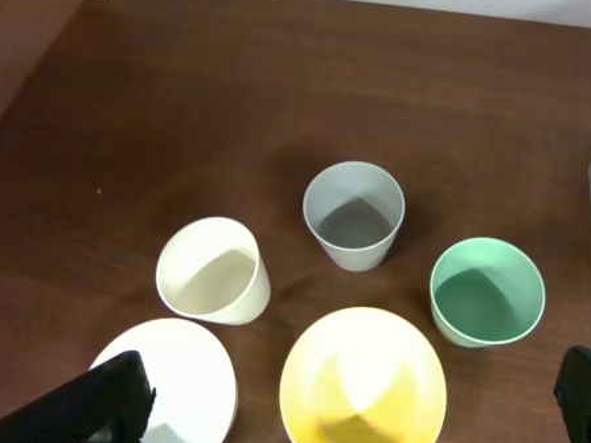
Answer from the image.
in-plane offset from the tool axis to the yellow bowl near (x=361, y=378): right by 0.3cm, then down by 20.1cm
forward distance from fingertips along the gripper's pointing direction to the green cup near (x=487, y=286): 23.9cm
the green cup near (x=487, y=286) sideways distance from gripper: right by 11.2cm
